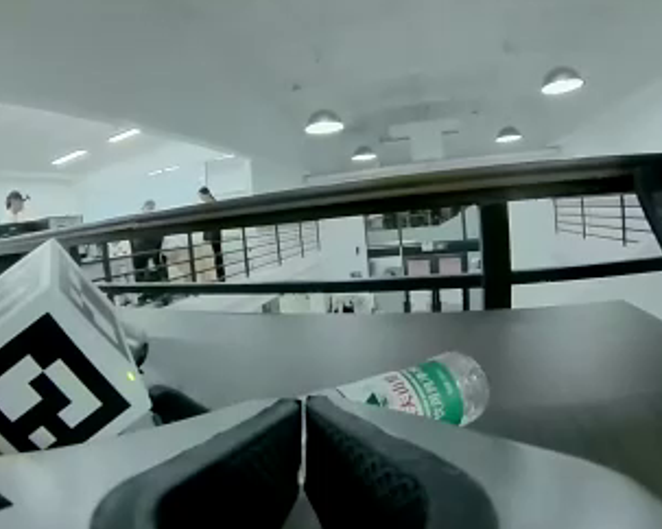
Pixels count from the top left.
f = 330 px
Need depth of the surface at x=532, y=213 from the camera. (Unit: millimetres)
6330

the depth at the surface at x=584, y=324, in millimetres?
465

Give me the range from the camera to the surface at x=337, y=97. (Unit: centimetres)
534.5

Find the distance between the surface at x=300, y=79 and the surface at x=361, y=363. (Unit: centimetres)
518.1

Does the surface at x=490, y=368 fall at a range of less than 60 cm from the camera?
Yes.

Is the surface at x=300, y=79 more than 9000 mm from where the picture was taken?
No.

